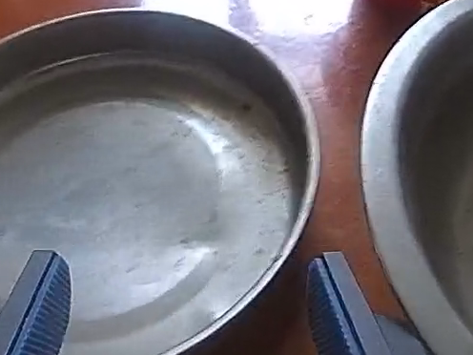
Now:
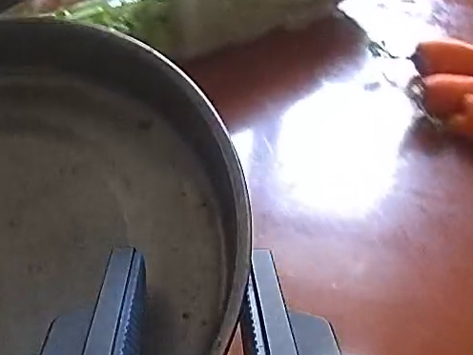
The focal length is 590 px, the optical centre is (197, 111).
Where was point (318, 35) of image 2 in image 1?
out of view
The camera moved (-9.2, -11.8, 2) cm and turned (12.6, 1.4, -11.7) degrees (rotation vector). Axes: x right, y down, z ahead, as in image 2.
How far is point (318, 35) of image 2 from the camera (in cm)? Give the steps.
In image 1: out of view, so can't triangulate
Depth by eye ≈ 53.1 cm
